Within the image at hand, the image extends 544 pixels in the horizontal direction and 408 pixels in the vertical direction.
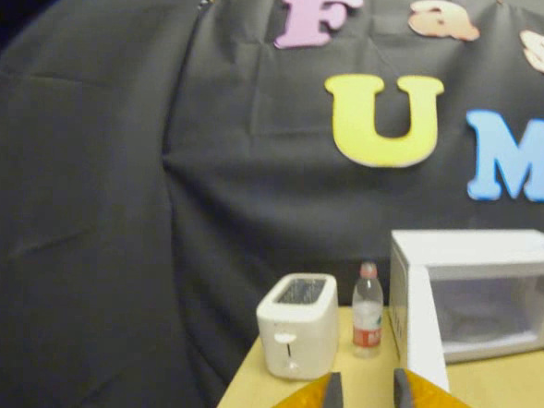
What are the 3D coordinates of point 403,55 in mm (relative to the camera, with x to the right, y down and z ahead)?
(372, -575, 793)

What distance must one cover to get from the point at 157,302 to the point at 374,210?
0.71 meters

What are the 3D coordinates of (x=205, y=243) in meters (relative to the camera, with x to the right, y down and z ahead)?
(-0.219, 0.134, 0.935)

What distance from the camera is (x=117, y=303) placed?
2.204ft

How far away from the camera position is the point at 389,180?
31.56 inches

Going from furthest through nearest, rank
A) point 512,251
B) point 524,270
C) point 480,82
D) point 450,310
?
point 480,82, point 450,310, point 512,251, point 524,270

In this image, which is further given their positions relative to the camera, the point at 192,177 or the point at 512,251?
the point at 192,177

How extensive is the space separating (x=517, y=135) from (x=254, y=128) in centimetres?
84.3

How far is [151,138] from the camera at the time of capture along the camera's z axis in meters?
0.84

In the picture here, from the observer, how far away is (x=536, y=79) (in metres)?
0.65

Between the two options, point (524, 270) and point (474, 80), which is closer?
point (524, 270)

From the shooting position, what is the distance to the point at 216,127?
899mm

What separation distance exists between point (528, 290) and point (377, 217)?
47.7cm

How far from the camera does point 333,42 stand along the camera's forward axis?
2.794 feet

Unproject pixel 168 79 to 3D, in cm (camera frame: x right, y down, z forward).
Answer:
(-38.3, -47.8, 88.4)

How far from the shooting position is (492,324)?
0.51 metres

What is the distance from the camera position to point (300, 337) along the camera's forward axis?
1.548 ft

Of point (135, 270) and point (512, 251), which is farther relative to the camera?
point (135, 270)

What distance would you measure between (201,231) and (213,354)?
523mm

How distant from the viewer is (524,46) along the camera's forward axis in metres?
0.64

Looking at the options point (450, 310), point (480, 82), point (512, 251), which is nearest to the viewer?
point (512, 251)

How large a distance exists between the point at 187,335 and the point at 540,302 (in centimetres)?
109.6

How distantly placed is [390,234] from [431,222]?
136 mm
